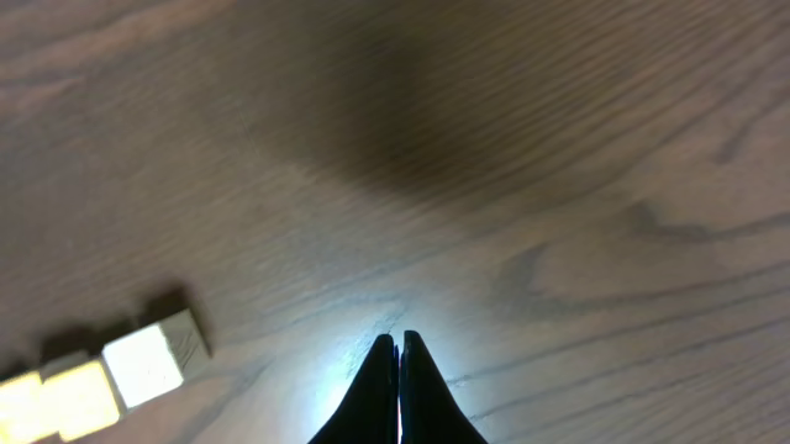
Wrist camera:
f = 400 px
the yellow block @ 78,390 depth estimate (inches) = 7
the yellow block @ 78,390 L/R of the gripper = left
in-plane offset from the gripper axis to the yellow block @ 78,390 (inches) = left: 6, down: 3
